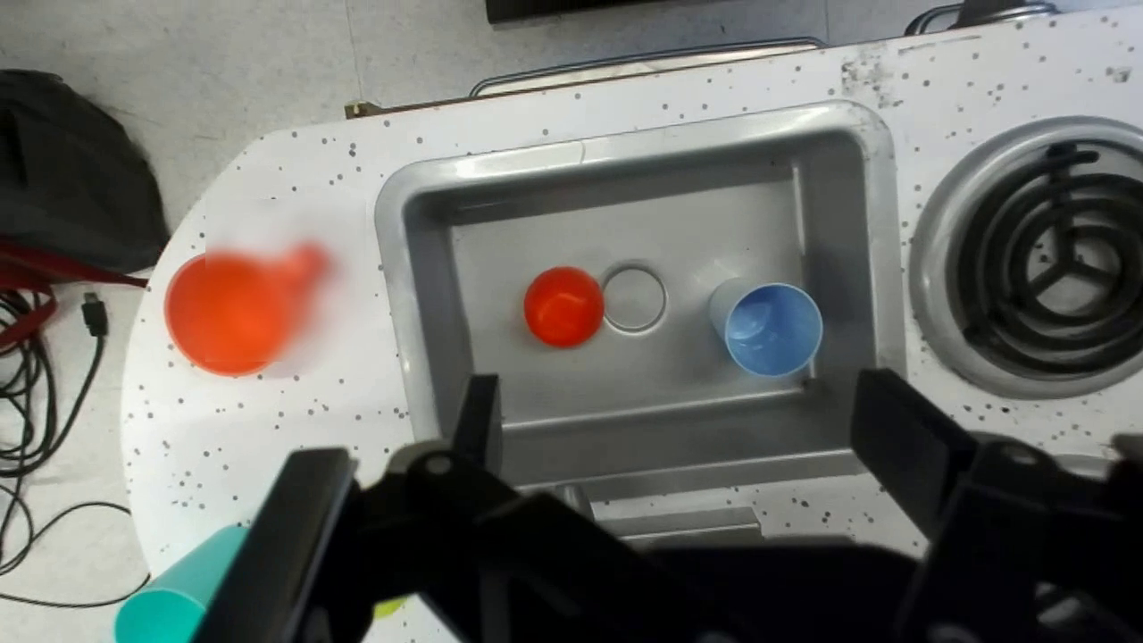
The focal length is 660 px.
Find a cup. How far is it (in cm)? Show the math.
Pixel: (774, 331)
Edge pixels: (758, 374), (770, 283)
Size in pixels = sqrt((770 - 758)^2 + (374 - 283)^2) = 92 px
Real size ≈ 4.5 cm
Depth = focal length * real size / size in pixels = 660 * 4.5 / 92 = 32.3 cm
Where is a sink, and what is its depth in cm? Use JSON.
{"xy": [626, 379], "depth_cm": 38.8}
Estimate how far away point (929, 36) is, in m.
0.288
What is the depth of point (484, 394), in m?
0.142
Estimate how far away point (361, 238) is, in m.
0.329
